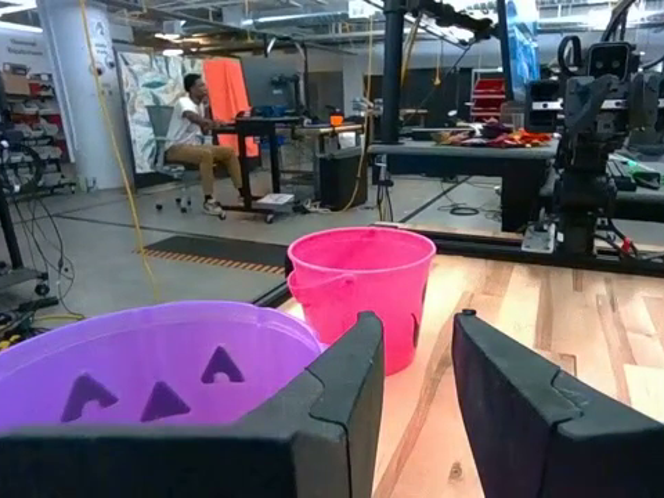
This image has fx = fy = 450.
The spot at (282, 94) and the spot at (429, 425): distance?
A) 4.7 m
B) 2.7 m
Answer: A
Give me the depth of the spot at (282, 94).
A) 4.7 m
B) 9.8 m
Answer: A
Can you tell how far the spot at (646, 320) is from the camera?
A) 0.9 m
B) 0.5 m
Answer: B
Say the depth of the spot at (429, 425).
A) 0.7 m
B) 0.4 m
Answer: B
distance from camera to the spot at (130, 108)?
A) 17.0 m
B) 5.5 m
C) 9.7 m
Answer: B
The spot at (206, 169) — depth?
A) 1.0 m
B) 2.2 m
C) 4.8 m
D) 0.5 m
Answer: C
Please give distance of the spot at (206, 169) from the spot at (105, 155).
A) 1.7 m
B) 0.4 m
C) 0.8 m
Answer: A
Distance from camera: which is greater, the spot at (227, 127) or the spot at (105, 155)?
A) the spot at (227, 127)
B) the spot at (105, 155)
Answer: B
